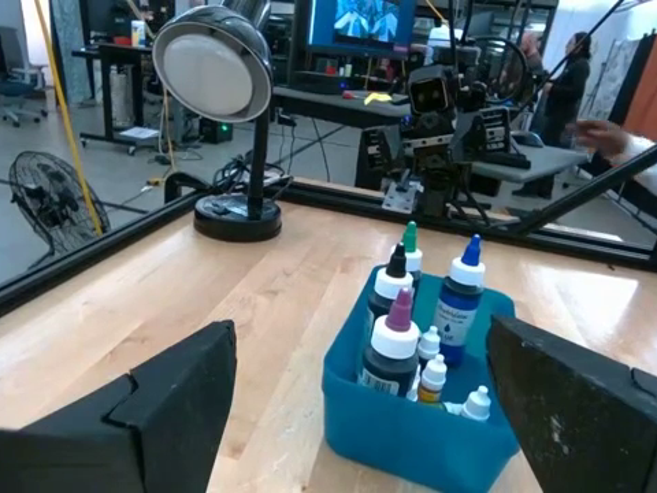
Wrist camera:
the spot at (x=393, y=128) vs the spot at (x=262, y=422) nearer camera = spot at (x=262, y=422)
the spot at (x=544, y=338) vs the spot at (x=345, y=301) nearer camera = spot at (x=544, y=338)
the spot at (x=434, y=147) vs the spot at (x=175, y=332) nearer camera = spot at (x=175, y=332)
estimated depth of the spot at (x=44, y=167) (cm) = 185.1
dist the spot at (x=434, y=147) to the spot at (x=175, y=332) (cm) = 37.6
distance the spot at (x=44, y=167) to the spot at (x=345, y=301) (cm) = 187.2
